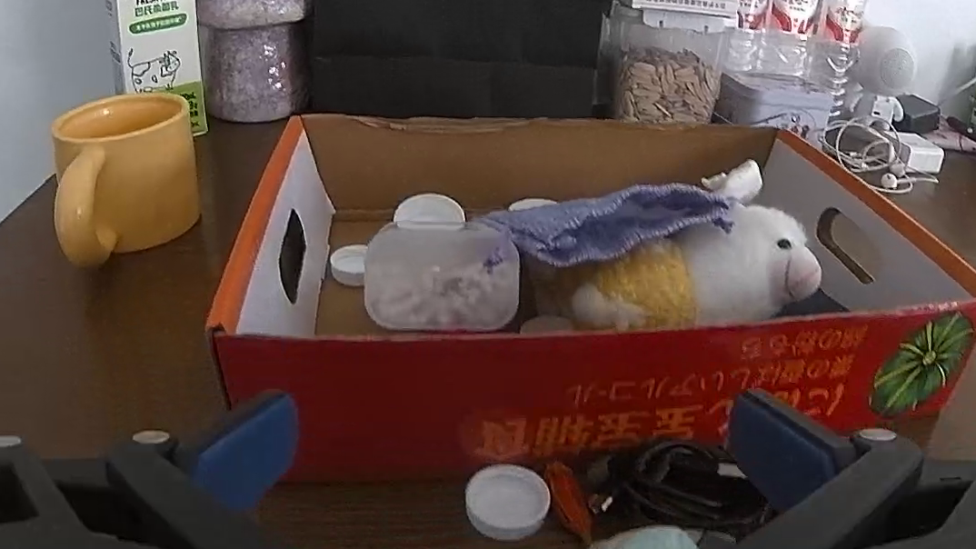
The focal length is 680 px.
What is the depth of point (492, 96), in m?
0.60
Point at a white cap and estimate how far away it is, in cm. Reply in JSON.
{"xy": [508, 500], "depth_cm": 22.4}
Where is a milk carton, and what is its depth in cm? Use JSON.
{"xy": [152, 49], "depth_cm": 49.3}
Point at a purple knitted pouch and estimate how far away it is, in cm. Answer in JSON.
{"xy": [611, 222], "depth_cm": 27.3}
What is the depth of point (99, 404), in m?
0.25
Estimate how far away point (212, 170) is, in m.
0.49
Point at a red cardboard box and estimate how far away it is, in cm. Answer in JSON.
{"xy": [374, 395], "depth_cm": 21.2}
